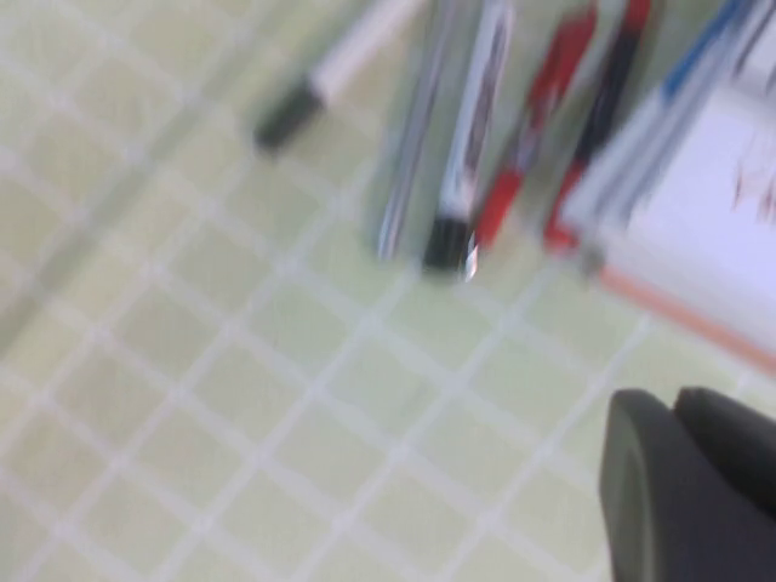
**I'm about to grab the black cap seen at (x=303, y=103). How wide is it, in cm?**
1.3 centimeters.

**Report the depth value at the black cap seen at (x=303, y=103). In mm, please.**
333 millimeters.

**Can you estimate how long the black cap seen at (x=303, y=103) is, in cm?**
3.5 centimeters.

